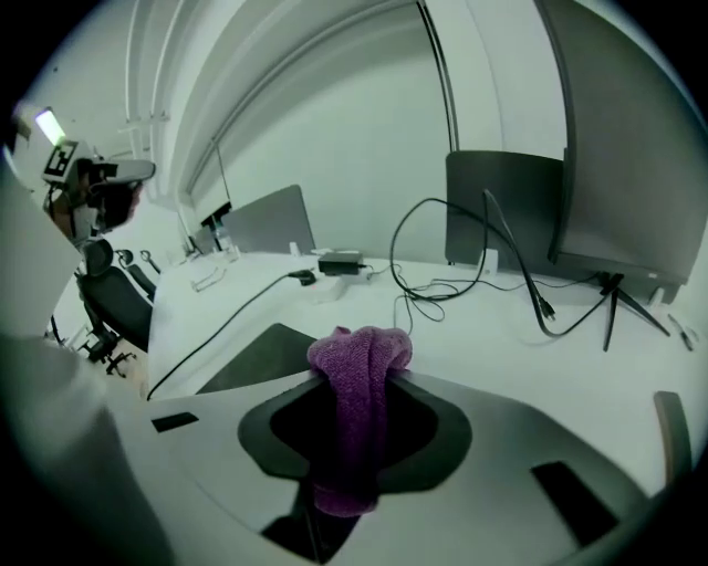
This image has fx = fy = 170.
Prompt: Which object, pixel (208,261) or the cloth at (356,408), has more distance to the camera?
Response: pixel (208,261)

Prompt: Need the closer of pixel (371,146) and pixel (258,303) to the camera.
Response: pixel (258,303)

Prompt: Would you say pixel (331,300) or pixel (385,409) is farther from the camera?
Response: pixel (331,300)

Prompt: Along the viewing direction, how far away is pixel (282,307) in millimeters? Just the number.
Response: 338

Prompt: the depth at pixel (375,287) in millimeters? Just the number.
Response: 354

